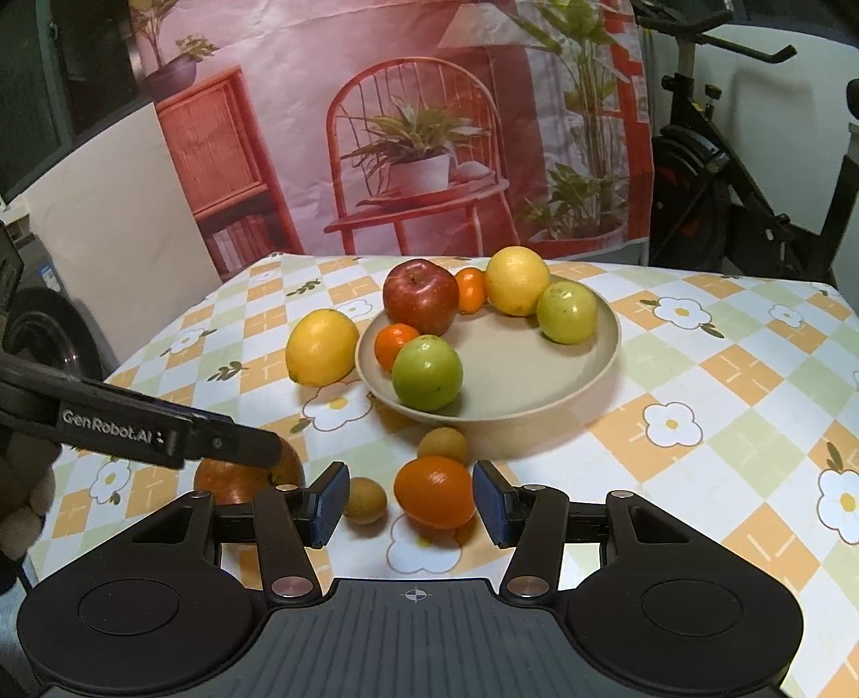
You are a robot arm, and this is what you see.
If the two objects were actually the same size, which would look smaller in the image, the apple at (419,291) or the orange at (434,486)? the apple
Flicking between left and right images of a stereo camera here, which would appear to jump less: the orange at (434,486) or the apple? the apple
